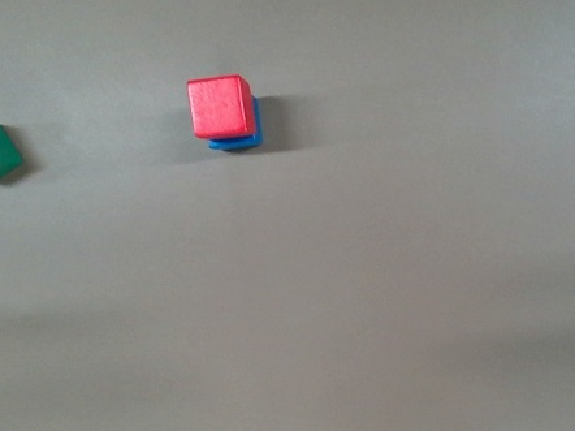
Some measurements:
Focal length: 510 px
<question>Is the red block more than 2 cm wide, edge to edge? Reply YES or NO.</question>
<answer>YES</answer>
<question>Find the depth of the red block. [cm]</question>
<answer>The camera is 45.3 cm from the red block.</answer>
